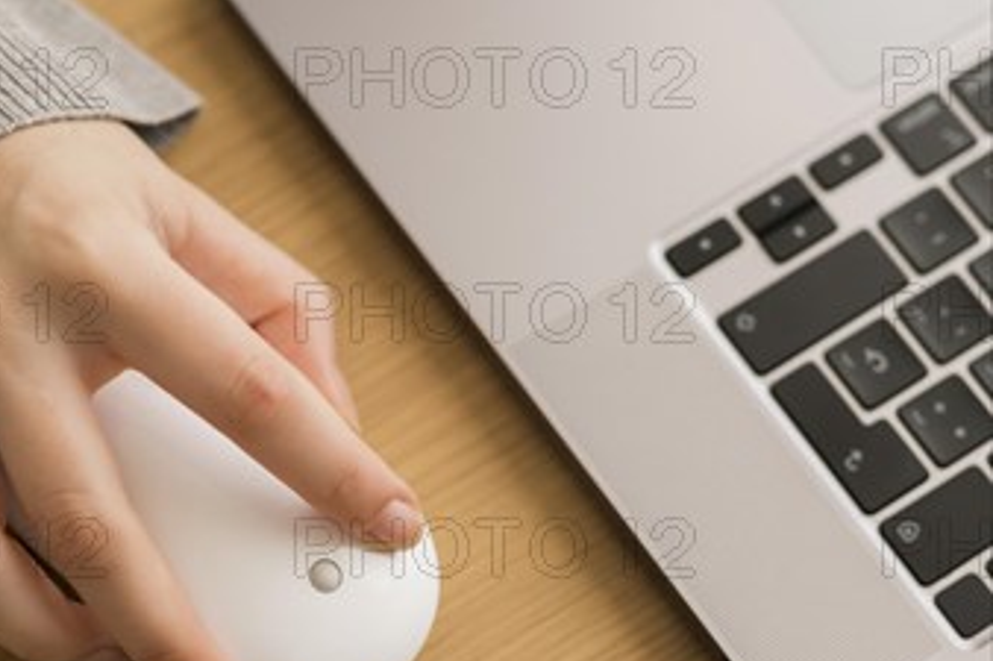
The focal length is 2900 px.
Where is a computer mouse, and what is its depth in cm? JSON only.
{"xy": [268, 562], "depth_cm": 64.3}
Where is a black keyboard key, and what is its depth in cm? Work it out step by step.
Location: (812, 301)
Edge pixels: (735, 345), (888, 257)
Apparent span = √((888 − 735)² + (345 − 257)²) = 177 px
Actual span ≈ 4.1 cm
Depth = focal length × actual span ÷ apparent span = 2900 × 4.1 ÷ 177 = 67.2 cm
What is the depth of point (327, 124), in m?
0.71
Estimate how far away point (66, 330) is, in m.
0.67
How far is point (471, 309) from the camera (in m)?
0.69
